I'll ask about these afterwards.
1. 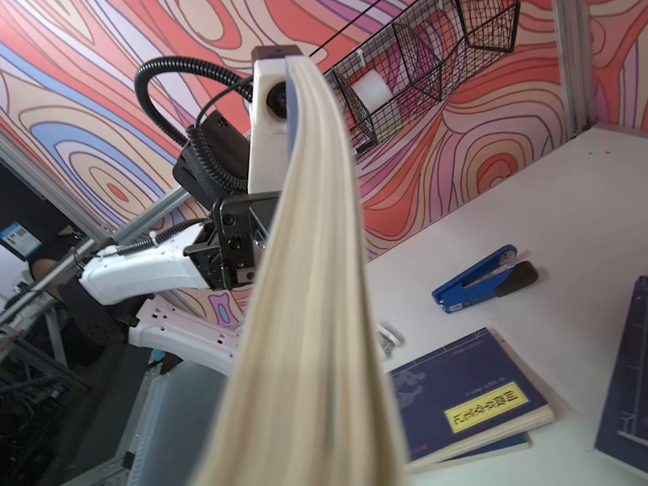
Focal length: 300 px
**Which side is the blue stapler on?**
Right.

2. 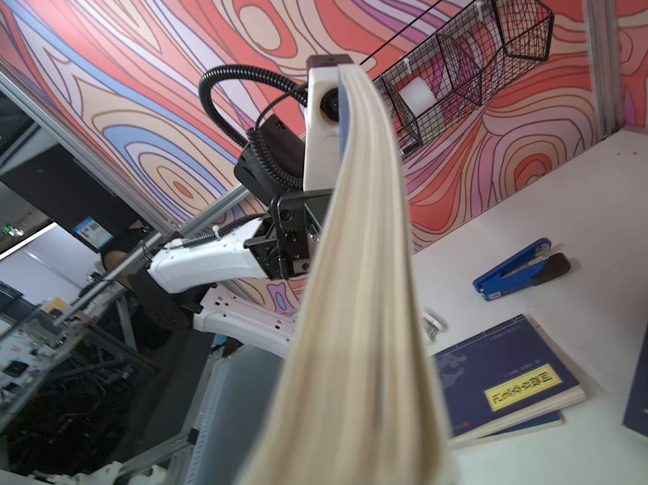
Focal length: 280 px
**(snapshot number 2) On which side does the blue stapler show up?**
Right.

